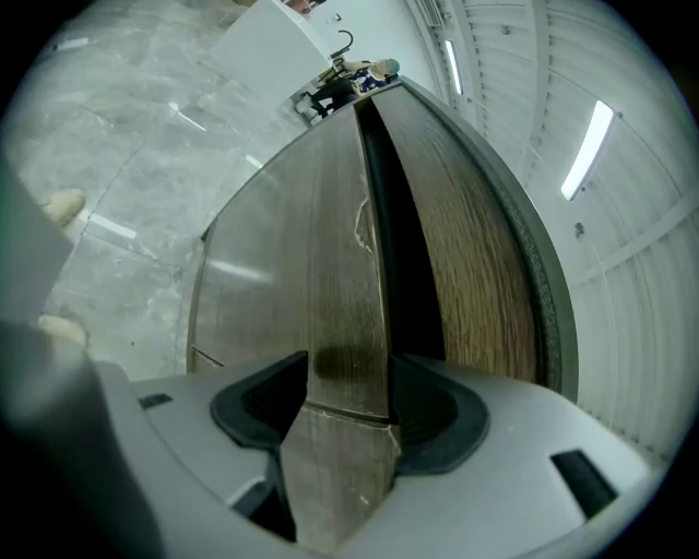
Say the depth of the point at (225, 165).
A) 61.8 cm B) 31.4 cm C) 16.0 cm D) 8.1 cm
A
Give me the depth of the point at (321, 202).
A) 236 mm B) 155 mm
B
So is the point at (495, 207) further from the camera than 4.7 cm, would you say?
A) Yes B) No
A
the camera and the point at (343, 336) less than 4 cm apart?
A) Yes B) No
B
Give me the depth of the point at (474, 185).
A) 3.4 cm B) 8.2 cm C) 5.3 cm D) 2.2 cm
B
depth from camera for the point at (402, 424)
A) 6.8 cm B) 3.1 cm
A
